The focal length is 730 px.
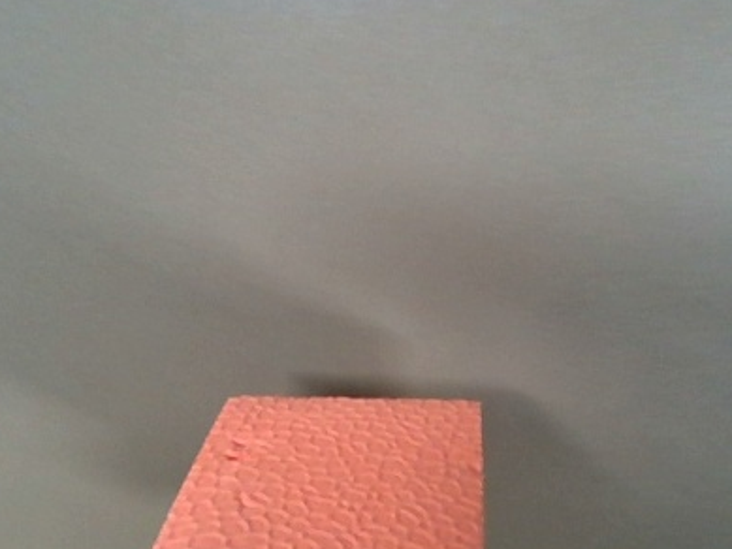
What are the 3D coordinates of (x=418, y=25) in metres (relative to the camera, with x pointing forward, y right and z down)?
(0.181, 0.013, -0.060)

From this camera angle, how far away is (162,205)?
7.97 inches

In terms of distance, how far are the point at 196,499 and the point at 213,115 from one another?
0.102 m

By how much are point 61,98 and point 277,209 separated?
0.210 feet

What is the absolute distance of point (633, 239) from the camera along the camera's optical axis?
18.8 cm

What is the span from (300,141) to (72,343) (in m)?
0.093

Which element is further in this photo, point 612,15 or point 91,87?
point 91,87

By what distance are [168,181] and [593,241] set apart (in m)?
0.114

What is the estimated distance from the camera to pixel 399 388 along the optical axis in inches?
8.23

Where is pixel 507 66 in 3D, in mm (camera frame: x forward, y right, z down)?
(180, 34, -50)

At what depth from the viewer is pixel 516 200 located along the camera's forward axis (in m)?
0.189

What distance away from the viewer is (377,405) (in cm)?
16.9

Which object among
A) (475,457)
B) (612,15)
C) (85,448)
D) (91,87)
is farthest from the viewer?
(85,448)

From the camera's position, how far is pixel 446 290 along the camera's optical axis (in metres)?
0.199

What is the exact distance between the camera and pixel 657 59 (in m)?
0.175

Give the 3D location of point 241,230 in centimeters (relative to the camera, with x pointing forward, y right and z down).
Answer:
(20.1, -3.4, -1.2)

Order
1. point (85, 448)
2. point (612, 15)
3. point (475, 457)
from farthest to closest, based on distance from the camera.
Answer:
point (85, 448) > point (612, 15) > point (475, 457)

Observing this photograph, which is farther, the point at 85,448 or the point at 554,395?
the point at 85,448

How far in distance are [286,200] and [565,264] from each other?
0.076 meters

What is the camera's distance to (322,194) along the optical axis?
19.6 cm

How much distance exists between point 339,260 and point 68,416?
4.00 inches

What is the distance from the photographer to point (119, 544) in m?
0.238
